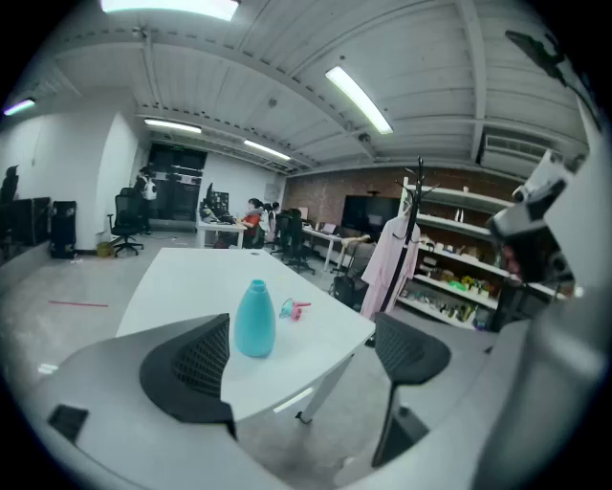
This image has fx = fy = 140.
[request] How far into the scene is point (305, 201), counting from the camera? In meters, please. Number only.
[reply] 4.89
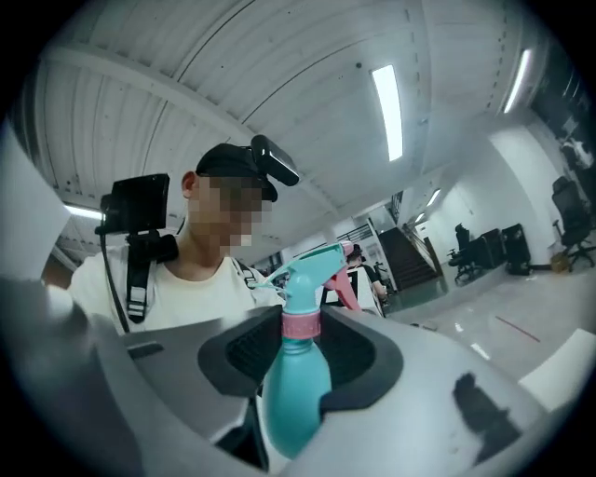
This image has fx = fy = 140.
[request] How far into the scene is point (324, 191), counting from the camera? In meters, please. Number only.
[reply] 2.63
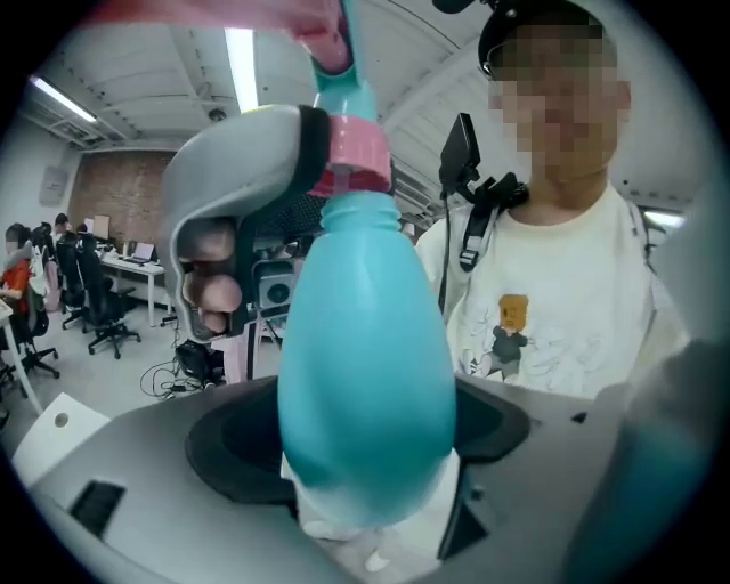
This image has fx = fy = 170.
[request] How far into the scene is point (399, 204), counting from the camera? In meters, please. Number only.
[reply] 2.82
